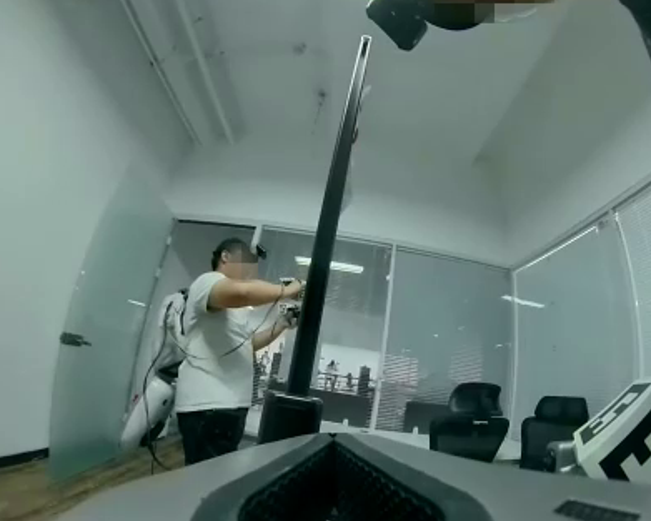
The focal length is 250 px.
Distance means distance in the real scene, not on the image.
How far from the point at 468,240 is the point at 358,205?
3.868 ft

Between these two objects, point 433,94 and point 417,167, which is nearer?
point 433,94

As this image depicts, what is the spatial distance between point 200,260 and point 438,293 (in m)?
2.418

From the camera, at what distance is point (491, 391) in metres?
1.090

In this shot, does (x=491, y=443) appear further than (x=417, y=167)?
No

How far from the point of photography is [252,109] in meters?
2.793

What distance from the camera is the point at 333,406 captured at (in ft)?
5.785

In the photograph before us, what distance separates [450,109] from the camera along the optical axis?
2410 millimetres

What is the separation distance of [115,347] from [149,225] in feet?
4.089

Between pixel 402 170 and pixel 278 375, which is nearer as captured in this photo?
pixel 278 375

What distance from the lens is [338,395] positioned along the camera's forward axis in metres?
1.803

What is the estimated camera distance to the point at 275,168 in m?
2.831

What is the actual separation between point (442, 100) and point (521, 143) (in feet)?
3.492

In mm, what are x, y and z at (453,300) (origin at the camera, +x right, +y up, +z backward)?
(1179, -338, -2127)

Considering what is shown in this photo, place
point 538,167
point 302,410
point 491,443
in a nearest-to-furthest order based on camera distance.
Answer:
point 302,410 < point 491,443 < point 538,167

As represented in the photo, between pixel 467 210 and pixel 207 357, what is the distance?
2.766 meters

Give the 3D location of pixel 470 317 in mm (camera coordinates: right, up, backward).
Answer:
(1336, -483, -2063)

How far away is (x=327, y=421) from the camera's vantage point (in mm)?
1703

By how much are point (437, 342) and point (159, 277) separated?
9.474 feet

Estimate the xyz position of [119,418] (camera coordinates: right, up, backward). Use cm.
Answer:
(-203.5, -141.5, -172.2)

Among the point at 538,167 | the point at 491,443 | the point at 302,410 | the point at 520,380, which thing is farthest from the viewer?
the point at 538,167

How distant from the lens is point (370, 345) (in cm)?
197.1

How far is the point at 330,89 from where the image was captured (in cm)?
250.4
